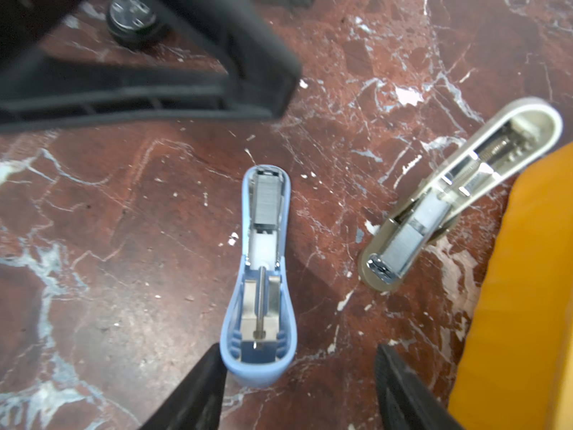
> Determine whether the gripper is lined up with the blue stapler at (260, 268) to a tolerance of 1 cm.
No
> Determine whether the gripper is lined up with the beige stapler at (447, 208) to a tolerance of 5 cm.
No
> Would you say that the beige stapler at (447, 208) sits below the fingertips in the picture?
No.
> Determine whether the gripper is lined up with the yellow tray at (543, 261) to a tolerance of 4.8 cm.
No
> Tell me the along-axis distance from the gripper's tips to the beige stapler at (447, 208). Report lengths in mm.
61 mm or so.
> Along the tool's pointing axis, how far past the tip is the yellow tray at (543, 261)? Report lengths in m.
Roughly 0.030 m.
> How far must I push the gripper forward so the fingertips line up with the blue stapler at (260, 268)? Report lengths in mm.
Approx. 37 mm.
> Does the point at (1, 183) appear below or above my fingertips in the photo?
In the photo, the point at (1, 183) is above the fingertips.
